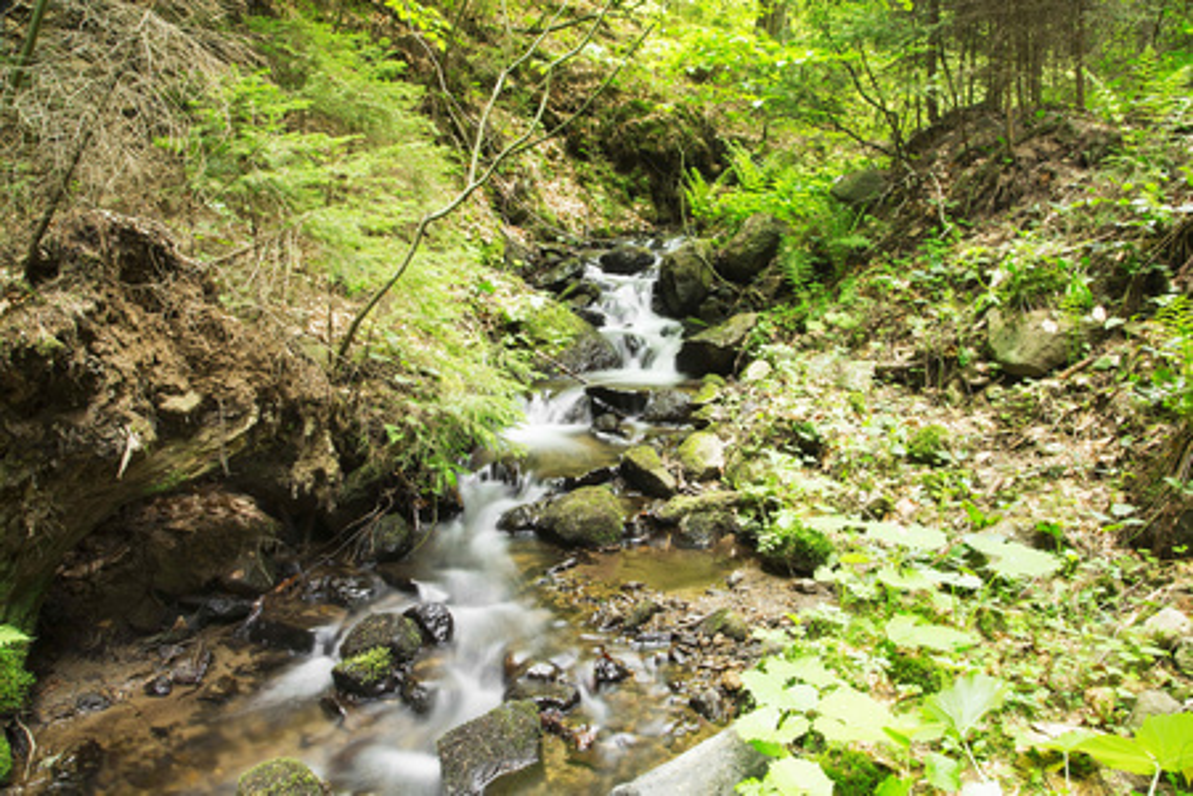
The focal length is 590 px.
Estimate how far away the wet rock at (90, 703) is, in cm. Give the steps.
Edges: (75, 705), (110, 700)
Actual size ≈ 22.5 cm
Size in pixels = √((110 − 75)² + (705 − 700)²) = 35 px
Depth = focal length × actual size / size in pixels = 590 × 22.5 / 35 = 379.3 cm
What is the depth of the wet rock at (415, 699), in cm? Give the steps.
Edges: (400, 687), (432, 707)
Actual size ≈ 26.5 cm
Size in pixels = √((432 − 400)² + (707 − 687)²) = 38 px
Depth = focal length × actual size / size in pixels = 590 × 26.5 / 38 = 411.4 cm
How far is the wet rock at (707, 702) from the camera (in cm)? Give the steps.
Edges: (688, 704), (725, 704)
Actual size ≈ 24.0 cm
Size in pixels = 725 − 688 = 37 px
Depth = focal length × actual size / size in pixels = 590 × 24.0 / 37 = 382.7 cm
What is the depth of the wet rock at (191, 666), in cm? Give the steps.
Edges: (169, 681), (210, 653)
Actual size ≈ 34.7 cm
Size in pixels = √((210 − 169)² + (681 − 653)²) = 50 px
Depth = focal length × actual size / size in pixels = 590 × 34.7 / 50 = 409.5 cm
